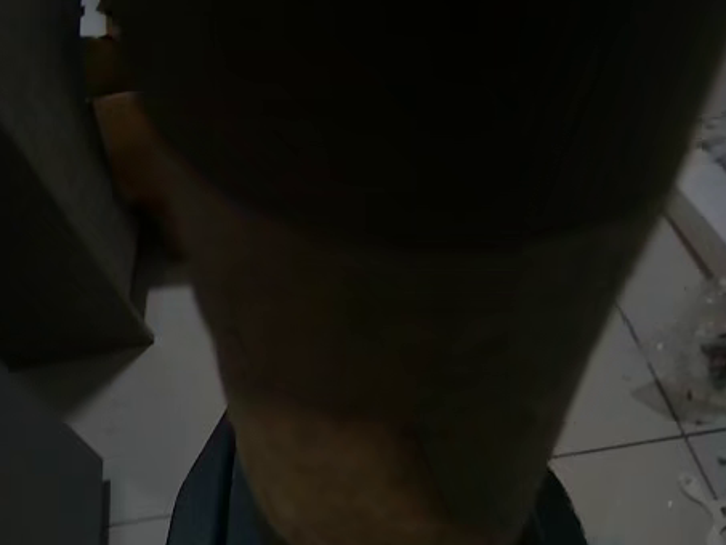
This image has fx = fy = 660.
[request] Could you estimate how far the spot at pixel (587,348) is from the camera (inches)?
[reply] 2 in.
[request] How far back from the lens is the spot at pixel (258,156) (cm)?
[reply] 5 cm.
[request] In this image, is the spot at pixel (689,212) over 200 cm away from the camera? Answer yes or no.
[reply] No.
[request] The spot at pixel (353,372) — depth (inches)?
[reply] 2 in.
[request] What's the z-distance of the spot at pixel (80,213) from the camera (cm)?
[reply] 86 cm.
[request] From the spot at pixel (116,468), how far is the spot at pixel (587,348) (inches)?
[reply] 37 in.
